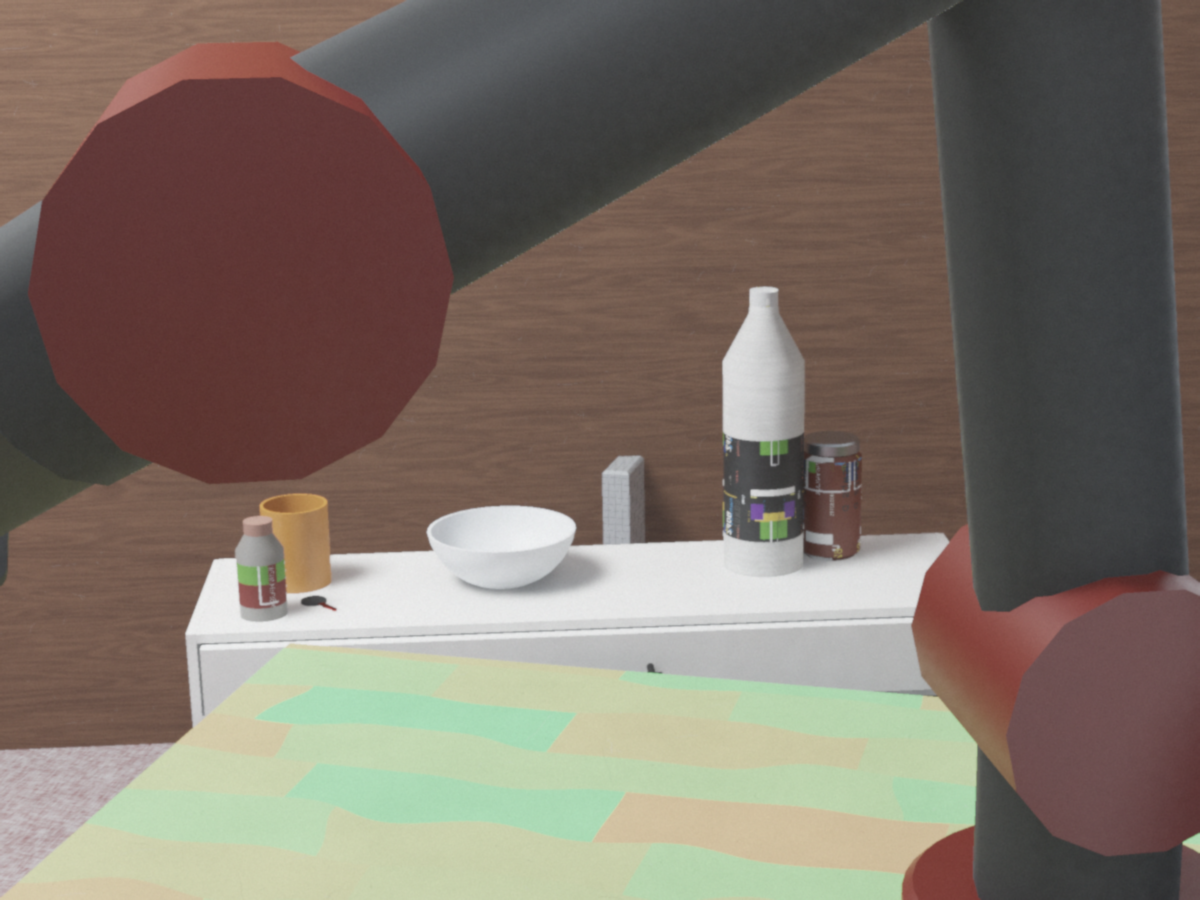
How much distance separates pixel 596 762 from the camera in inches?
37.99

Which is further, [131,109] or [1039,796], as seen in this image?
[1039,796]

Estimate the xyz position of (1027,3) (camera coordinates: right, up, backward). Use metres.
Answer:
(0.134, 0.140, -0.639)

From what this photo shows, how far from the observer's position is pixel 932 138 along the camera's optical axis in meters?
2.802

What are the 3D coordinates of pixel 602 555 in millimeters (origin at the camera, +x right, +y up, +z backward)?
(3, -120, -2319)

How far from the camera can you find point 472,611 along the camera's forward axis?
2.151 meters

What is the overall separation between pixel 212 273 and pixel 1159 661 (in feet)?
1.201

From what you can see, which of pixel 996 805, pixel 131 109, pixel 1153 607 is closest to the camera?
pixel 131 109

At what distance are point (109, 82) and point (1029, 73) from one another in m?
2.249

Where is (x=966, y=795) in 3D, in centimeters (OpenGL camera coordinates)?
(16.5, -15.6, -92.3)

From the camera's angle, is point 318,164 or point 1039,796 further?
point 1039,796

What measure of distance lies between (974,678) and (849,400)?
219.5 cm

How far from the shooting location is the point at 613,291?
283.4 cm

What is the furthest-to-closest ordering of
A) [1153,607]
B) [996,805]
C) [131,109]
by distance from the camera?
[996,805], [1153,607], [131,109]

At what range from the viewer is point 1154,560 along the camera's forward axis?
69.6 centimetres

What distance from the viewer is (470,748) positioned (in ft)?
3.226

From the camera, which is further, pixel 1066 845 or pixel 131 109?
pixel 1066 845

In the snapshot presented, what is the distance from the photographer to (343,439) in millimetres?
491

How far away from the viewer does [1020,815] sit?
73.0 centimetres

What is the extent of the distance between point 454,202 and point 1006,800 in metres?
0.339

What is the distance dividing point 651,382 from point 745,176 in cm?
31.6

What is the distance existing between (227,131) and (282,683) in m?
0.635

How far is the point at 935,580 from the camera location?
769 millimetres
